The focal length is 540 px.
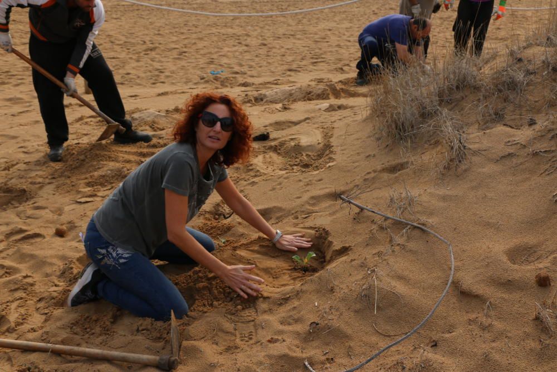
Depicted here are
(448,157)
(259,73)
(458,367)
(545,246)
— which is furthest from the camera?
(259,73)

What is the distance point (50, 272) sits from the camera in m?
3.21

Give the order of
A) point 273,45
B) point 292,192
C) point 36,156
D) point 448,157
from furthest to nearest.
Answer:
1. point 273,45
2. point 36,156
3. point 292,192
4. point 448,157

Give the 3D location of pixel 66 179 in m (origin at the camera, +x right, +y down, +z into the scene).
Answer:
(-1.76, -0.06, 4.46)

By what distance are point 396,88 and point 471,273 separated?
1869mm

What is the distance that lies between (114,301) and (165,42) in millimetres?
7415

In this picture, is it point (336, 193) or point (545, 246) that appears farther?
point (336, 193)

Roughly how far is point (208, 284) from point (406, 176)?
4.53 feet

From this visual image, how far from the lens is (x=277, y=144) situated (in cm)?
463

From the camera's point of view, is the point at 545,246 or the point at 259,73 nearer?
the point at 545,246

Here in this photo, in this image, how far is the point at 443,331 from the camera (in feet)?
7.48

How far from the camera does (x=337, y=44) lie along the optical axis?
9.34m

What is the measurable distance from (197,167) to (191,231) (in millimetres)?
628

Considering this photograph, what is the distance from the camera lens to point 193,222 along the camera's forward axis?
12.2 feet

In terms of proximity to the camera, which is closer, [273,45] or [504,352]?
[504,352]

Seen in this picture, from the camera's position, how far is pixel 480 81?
12.4ft

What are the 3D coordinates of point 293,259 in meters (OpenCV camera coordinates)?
(0.09, 0.42, 3.07)

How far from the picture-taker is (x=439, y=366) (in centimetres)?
212

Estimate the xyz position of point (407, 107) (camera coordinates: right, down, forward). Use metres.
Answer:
(0.89, -0.54, 3.72)

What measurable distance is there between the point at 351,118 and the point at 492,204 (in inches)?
82.3

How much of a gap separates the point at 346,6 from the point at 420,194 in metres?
10.9

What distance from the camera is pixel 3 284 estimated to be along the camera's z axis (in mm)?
3090

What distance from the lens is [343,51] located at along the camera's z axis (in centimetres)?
882
